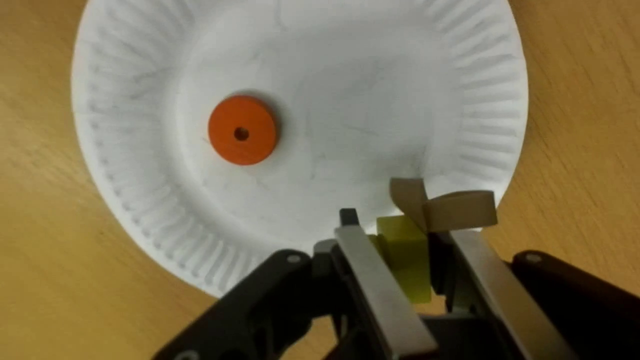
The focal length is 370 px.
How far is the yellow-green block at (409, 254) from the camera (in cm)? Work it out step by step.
True size ~ 3.1 cm
Edge pixels: (385, 217), (431, 288)
Apparent size = sqrt((431 - 385)**2 + (288 - 217)**2) = 85 px
Distance from the camera = focal length * true size / apparent size = 370 * 3.1 / 85 = 13.5 cm
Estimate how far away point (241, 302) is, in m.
0.094
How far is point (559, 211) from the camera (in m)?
0.228
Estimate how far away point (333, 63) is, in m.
0.193
